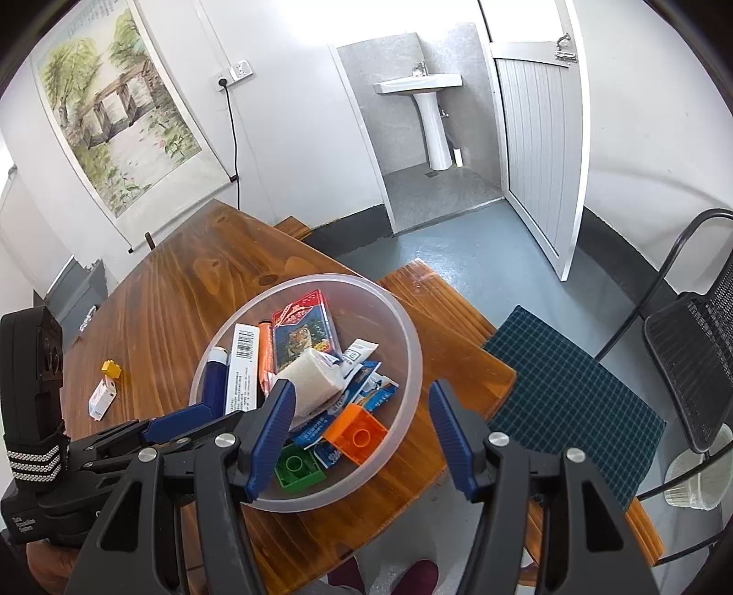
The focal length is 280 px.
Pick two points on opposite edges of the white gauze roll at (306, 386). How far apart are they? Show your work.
Actual size ≈ 4.0 cm
Edges: (289, 364), (324, 407)
Size in pixels = √((324 - 289)² + (407 - 364)²) = 55 px
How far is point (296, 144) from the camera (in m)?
1.087
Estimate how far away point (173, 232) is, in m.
0.738
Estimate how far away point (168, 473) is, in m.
0.059
